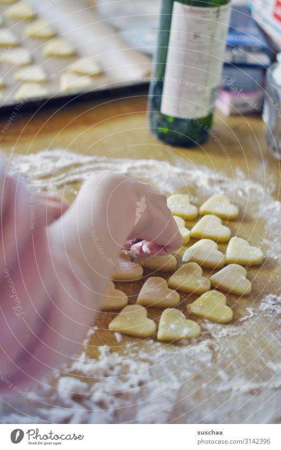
Identify whichever of the raw cookie dough at (133, 322) and the stack of packages at (243, 65) lies farther from the camera.
The stack of packages.
Please work out how wide the raw cookie dough at (133, 322) is. Give it in m.
About 0.041 metres.
What is the true 3D distance from the raw cookie dough at (133, 322) to the stack of packages at (243, 65)? Give it in m.
About 0.493 metres.
